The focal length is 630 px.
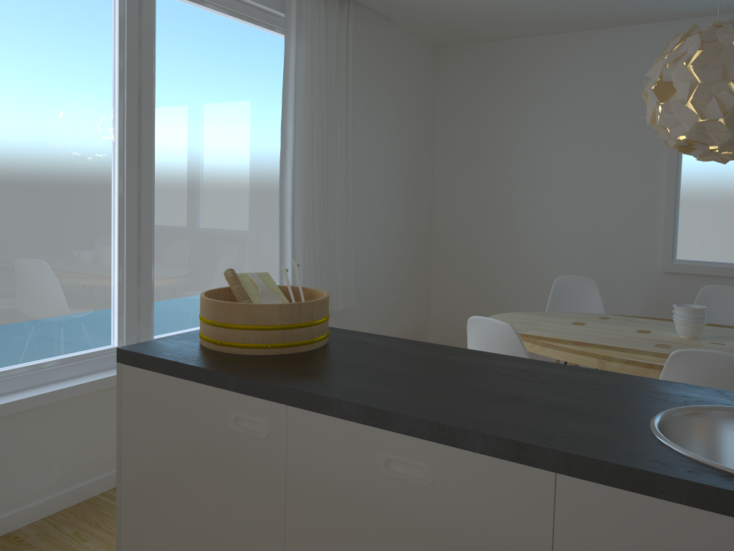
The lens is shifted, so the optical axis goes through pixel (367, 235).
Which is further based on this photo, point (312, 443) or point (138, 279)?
point (138, 279)

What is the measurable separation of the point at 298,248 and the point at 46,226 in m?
1.53

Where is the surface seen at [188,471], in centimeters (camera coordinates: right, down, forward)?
(-45, 60, 160)

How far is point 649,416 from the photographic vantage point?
1285 millimetres

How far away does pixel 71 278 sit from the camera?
2827mm

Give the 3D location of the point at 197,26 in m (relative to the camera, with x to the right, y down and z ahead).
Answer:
(-0.90, -1.11, 3.36)

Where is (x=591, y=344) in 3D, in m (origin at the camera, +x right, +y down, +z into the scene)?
(1.04, 0.50, 2.95)

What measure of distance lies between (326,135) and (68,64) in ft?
5.49

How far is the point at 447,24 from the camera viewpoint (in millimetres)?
4810

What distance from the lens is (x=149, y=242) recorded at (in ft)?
10.3

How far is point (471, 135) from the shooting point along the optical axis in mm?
5413

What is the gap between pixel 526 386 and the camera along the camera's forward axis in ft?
4.83

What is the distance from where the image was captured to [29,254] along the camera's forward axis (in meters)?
2.66

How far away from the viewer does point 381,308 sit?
4.97 metres

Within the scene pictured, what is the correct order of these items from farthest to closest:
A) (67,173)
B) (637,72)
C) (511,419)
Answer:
(637,72) > (67,173) > (511,419)

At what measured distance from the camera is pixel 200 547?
1586 millimetres

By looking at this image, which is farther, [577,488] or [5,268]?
[5,268]

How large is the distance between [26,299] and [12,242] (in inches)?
9.7

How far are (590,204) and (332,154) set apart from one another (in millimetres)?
2113

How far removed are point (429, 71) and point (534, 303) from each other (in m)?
2.14

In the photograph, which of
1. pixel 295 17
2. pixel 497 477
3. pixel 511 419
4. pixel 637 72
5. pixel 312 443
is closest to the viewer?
pixel 497 477

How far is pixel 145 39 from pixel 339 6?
1.58 m

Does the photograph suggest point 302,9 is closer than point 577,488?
No
